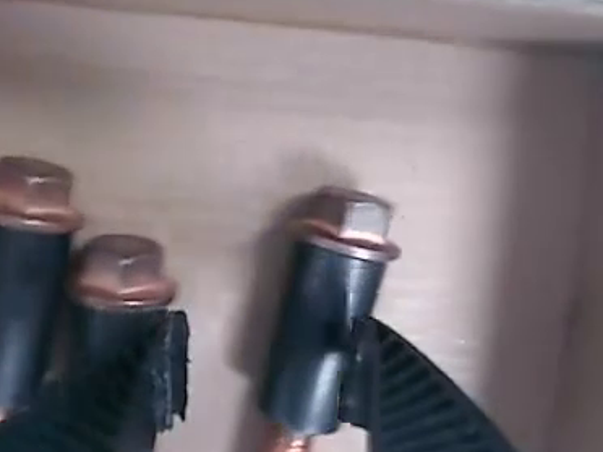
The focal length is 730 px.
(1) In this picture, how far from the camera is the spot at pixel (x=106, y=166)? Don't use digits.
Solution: one hundred twenty-nine millimetres
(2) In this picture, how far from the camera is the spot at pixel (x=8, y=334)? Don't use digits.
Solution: one hundred twenty-one millimetres
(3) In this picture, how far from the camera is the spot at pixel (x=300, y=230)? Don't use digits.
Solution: one hundred thirty-two millimetres
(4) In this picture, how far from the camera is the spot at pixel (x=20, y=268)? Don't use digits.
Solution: one hundred nineteen millimetres
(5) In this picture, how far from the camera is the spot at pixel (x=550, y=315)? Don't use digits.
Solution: one hundred forty-six millimetres
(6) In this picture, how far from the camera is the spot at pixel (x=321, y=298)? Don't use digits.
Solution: one hundred twenty-eight millimetres
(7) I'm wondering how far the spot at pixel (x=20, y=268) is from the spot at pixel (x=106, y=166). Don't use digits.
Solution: twenty-four millimetres
